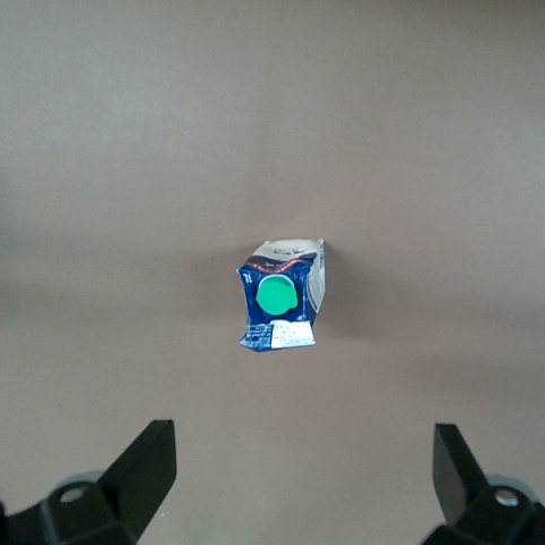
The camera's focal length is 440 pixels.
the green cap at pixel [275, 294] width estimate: 3.4 centimetres
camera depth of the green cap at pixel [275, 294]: 37.0 centimetres
